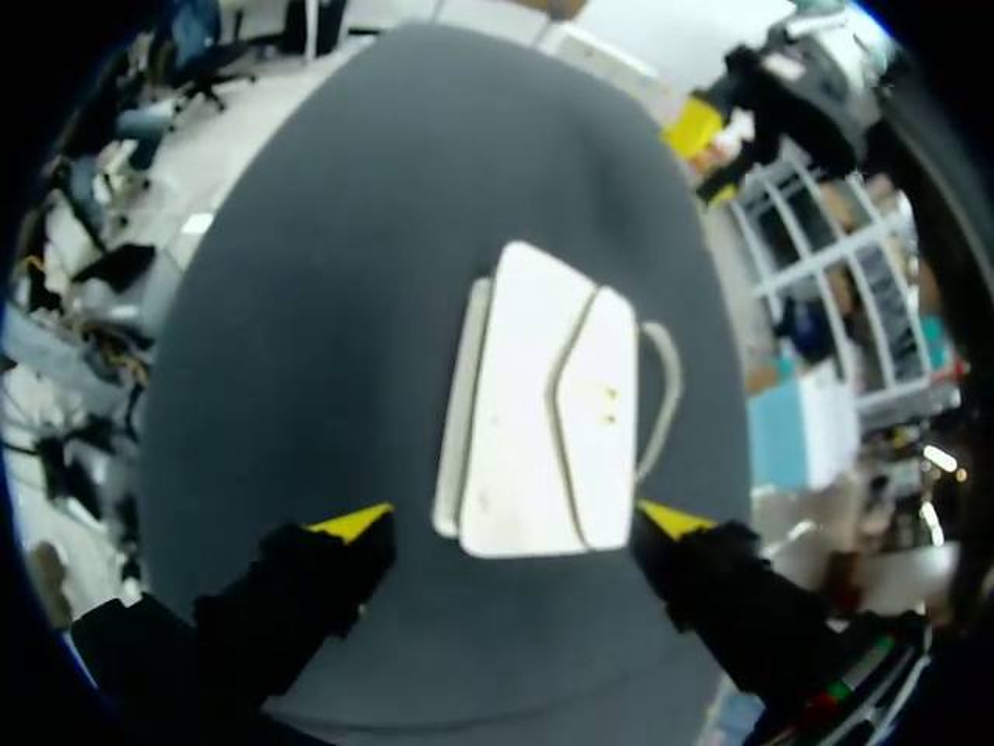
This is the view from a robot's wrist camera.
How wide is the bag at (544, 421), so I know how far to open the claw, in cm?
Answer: 13.5cm
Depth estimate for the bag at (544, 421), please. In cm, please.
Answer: 19.7cm
